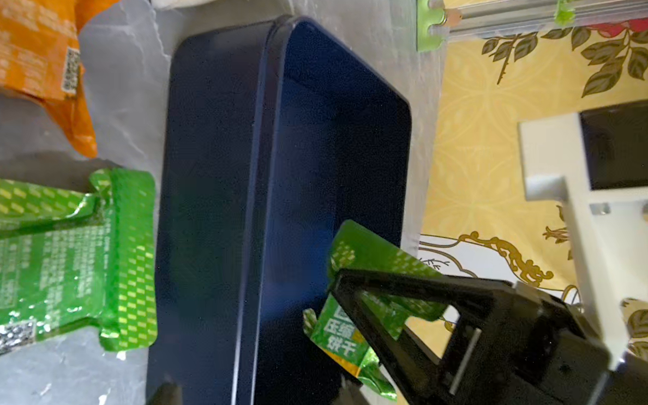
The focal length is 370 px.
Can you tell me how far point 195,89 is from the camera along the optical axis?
0.144 m

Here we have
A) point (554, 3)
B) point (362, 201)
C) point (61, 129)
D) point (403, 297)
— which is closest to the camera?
point (61, 129)

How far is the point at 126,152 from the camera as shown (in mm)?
140

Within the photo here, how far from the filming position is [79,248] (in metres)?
0.111

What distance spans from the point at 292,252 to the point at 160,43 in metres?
0.159

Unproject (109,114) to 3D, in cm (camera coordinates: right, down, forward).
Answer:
(-8.6, -3.3, 13.2)

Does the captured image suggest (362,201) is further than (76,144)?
Yes

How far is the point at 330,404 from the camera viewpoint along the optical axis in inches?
8.79

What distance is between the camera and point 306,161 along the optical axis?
269 mm

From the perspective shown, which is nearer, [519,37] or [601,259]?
[601,259]

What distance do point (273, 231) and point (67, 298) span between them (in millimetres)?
142

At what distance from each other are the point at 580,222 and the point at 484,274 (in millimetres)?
517

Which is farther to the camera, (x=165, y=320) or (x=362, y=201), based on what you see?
(x=362, y=201)

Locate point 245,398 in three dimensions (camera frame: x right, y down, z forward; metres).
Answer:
(-0.031, 0.071, 0.139)

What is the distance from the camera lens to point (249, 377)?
13.9 cm

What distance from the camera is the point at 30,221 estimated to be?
100mm

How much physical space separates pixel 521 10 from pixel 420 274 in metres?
0.626

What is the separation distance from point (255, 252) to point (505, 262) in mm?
589

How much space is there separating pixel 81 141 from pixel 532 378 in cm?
18.0

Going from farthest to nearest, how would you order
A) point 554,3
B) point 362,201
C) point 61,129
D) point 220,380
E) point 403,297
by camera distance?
point 554,3
point 362,201
point 403,297
point 220,380
point 61,129

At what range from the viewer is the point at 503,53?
69.3 centimetres

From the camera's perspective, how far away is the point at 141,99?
0.472 feet

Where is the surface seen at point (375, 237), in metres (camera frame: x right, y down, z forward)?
(0.026, 0.019, 0.217)
